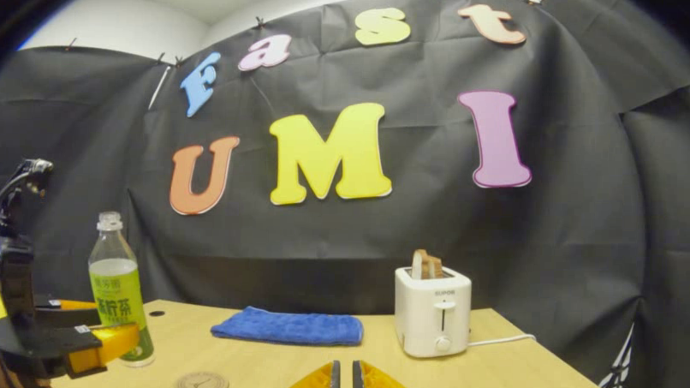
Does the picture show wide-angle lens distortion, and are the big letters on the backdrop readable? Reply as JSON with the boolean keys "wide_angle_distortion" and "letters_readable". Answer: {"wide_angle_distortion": true, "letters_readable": true}
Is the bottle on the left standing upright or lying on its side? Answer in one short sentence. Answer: The bottle is standing upright.
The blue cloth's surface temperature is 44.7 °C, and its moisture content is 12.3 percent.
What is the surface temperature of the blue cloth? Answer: The blue cloth's surface temperature is 44.7 °C.
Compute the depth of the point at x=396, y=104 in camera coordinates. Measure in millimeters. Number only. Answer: 795
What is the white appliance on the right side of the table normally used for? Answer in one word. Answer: Toasting
